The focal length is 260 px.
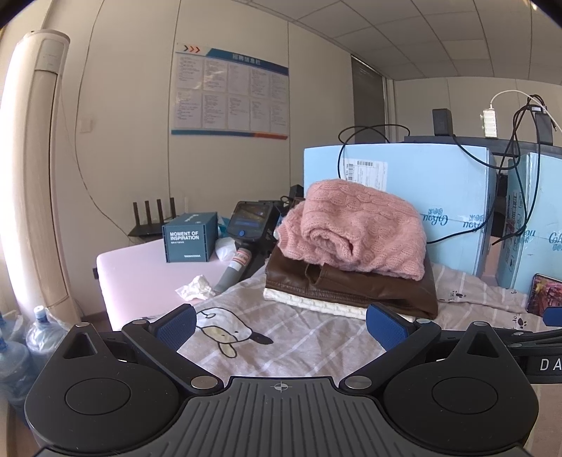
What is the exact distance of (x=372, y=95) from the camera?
3200 millimetres

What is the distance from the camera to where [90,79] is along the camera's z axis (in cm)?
110.4

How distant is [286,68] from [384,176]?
2255 mm

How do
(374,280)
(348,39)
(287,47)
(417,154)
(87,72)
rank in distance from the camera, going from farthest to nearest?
(348,39)
(287,47)
(87,72)
(417,154)
(374,280)

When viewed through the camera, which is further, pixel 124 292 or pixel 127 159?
pixel 127 159

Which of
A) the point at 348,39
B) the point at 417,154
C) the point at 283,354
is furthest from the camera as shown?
the point at 348,39

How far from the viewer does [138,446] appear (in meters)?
0.035

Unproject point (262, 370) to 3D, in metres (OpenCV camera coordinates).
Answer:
(-0.020, 0.131, 0.245)

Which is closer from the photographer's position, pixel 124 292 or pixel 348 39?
pixel 124 292

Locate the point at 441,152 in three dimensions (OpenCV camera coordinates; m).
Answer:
(0.287, -0.161, 0.390)

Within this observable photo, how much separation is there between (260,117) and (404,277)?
210.3cm

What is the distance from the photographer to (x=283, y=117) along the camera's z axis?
88.37 inches

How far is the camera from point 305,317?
0.353 m

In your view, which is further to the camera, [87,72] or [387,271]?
[87,72]

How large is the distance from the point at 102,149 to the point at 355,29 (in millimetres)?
2715

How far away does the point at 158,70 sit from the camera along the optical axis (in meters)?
1.412

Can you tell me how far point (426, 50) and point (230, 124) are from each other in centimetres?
265.2

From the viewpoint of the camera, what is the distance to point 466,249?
386 mm

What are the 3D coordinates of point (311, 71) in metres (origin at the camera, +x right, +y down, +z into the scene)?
(0.306, -1.805, 2.350)

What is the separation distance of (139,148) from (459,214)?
1761 mm

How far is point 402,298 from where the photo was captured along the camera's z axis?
30.3 centimetres

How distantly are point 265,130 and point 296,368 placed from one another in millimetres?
2193

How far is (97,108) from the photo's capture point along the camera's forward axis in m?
1.206
